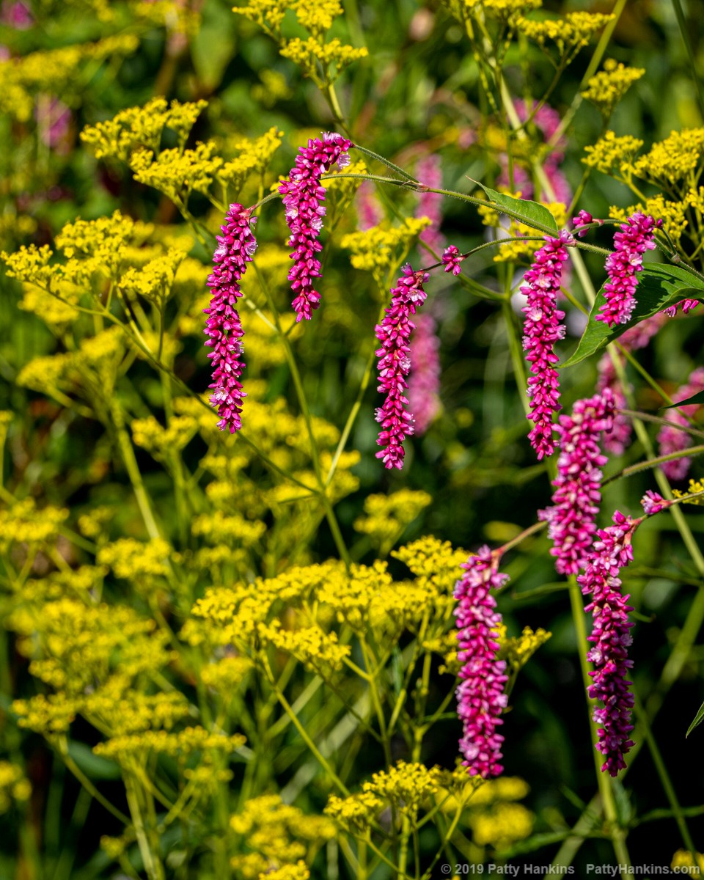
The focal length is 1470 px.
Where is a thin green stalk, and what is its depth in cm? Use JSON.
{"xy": [309, 427], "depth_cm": 54.6}
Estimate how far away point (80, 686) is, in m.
0.691
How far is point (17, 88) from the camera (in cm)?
76.9
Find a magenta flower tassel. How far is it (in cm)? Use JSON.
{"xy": [611, 639], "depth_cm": 44.4}
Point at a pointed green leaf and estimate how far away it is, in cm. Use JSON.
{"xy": [522, 210], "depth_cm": 45.9}
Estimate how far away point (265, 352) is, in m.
0.761
